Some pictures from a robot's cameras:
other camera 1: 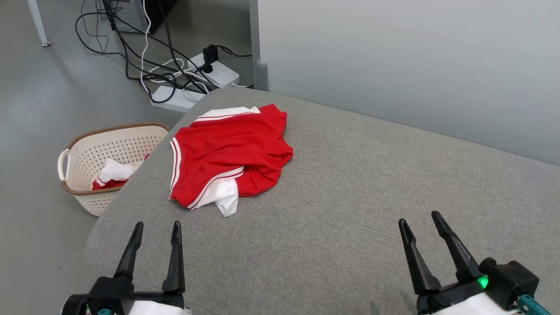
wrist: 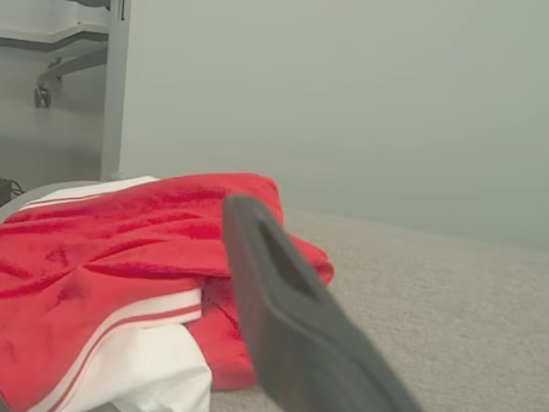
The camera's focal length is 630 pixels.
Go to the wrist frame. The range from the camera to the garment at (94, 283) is 321 mm.
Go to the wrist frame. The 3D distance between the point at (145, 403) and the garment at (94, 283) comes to 65 mm.
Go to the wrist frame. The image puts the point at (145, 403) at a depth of 299 mm.
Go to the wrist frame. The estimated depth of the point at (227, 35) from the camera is 838 mm.
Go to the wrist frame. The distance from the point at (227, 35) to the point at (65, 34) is 2356 mm.
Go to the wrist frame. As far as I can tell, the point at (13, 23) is 2893 mm from the camera.
